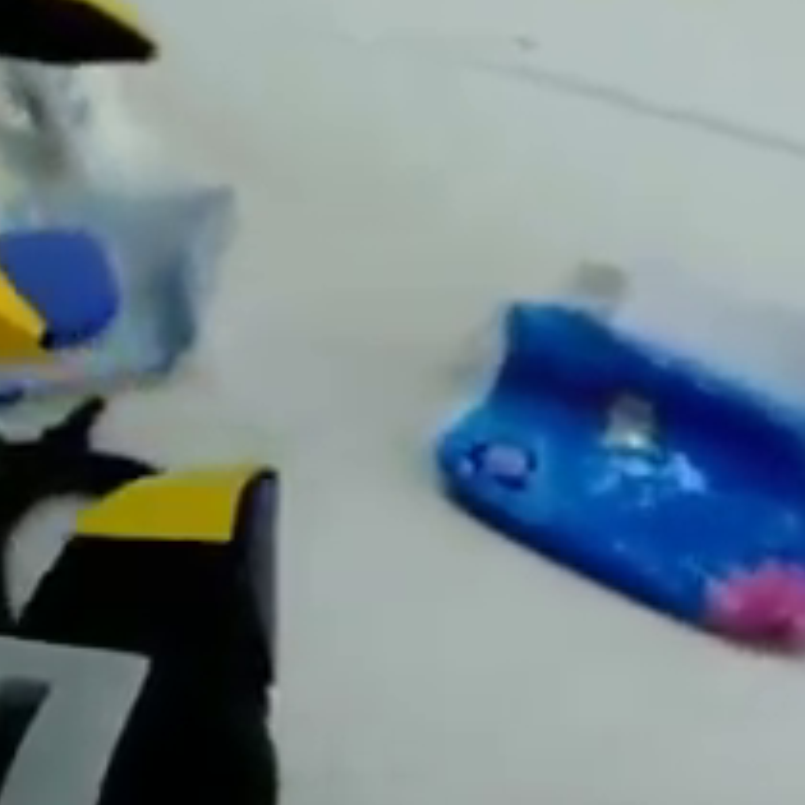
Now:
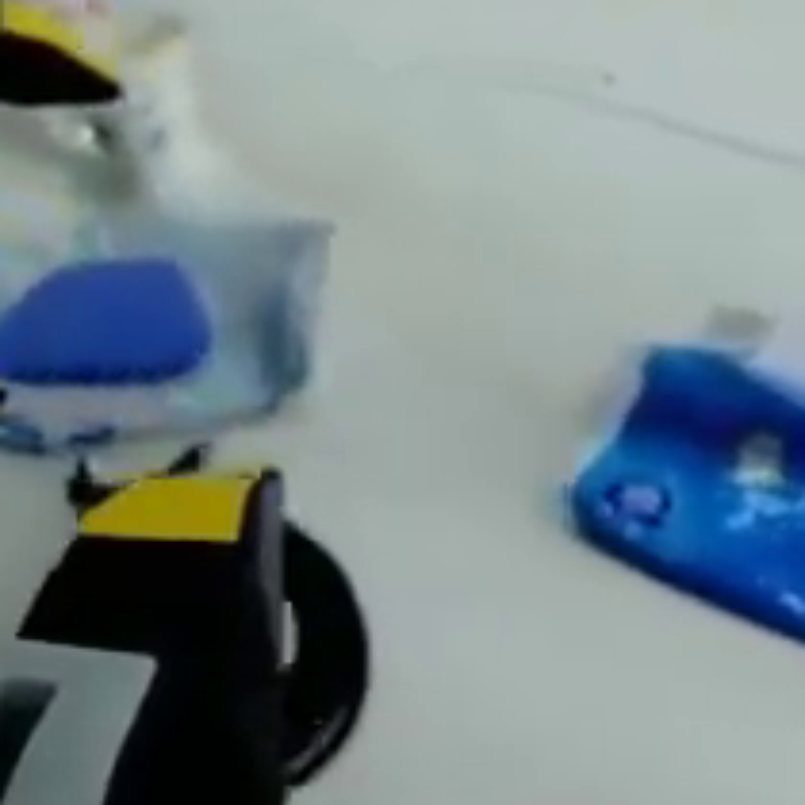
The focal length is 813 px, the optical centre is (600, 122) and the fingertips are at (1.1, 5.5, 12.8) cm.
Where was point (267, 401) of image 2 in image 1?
[161, 362]
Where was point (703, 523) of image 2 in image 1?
[567, 486]
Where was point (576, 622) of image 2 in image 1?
[446, 589]
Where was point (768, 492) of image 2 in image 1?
[634, 456]
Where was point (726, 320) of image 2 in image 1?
[589, 276]
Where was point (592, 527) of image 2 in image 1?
[456, 488]
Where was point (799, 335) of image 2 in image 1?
[658, 291]
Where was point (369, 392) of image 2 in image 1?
[262, 355]
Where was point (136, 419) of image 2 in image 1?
[44, 379]
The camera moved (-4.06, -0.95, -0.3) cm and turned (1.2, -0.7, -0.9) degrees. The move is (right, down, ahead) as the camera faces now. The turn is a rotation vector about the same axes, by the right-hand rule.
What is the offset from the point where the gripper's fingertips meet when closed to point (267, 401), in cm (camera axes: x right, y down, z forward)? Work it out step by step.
Same point in image 1: (161, 362)
Lens distortion: too large to triangulate
Depth ~ 26.5 cm
Right of the camera ~ -12.1 cm
Down from the camera ~ 10.1 cm
Offset = (right, down, depth) - fingertips = (-12.1, 10.1, 26.5) - (1.1, 5.5, 12.8) = (-13.2, 4.6, 13.7) cm
Would the fingertips close on that exact spot? no
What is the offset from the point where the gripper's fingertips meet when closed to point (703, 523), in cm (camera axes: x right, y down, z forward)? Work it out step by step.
Same point in image 1: (567, 486)
Lens distortion: too large to triangulate
Depth ~ 22.9 cm
Right of the camera ~ 3.2 cm
Down from the camera ~ 12.4 cm
Offset = (right, down, depth) - fingertips = (3.2, 12.4, 22.9) - (1.1, 5.5, 12.8) = (2.1, 6.9, 10.1) cm
Would the fingertips close on that exact spot? no
